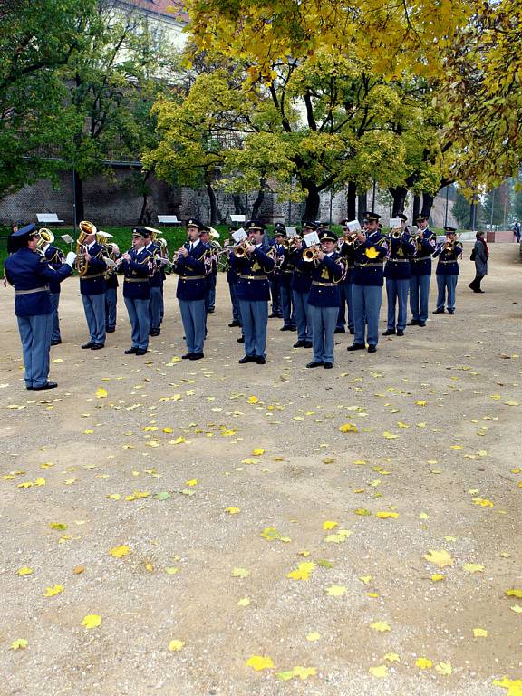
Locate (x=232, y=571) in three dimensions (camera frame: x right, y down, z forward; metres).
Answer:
(-0.19, 1.51, 4.56)

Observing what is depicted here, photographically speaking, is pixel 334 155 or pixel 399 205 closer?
pixel 334 155

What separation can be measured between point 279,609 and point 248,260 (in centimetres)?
761

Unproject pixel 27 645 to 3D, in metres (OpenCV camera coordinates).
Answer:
(-1.32, 1.69, 3.83)

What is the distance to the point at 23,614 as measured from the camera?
413 cm

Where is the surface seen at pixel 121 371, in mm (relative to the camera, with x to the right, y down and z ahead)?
(-2185, 363, 10602)

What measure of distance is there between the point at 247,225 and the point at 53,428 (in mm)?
5380

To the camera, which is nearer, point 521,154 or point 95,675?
point 95,675

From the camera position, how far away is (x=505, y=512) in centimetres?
540

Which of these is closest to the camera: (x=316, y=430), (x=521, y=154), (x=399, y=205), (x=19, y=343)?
(x=316, y=430)

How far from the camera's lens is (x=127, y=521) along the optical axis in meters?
5.34

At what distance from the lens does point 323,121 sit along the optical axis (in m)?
31.4

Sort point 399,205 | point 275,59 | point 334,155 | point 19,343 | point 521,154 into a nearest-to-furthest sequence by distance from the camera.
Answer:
point 275,59
point 521,154
point 19,343
point 334,155
point 399,205

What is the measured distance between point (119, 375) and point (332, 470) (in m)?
4.94

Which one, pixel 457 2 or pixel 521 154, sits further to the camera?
pixel 521 154

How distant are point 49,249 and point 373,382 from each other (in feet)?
19.4

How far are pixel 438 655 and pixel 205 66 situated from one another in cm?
3658

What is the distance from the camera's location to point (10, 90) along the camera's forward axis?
28.6 metres

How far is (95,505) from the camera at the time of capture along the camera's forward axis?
5645mm

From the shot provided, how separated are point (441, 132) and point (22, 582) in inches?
334

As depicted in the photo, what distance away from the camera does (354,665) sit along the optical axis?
142 inches

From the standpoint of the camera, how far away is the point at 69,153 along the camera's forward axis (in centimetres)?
3288

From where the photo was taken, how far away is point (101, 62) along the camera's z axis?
3831cm
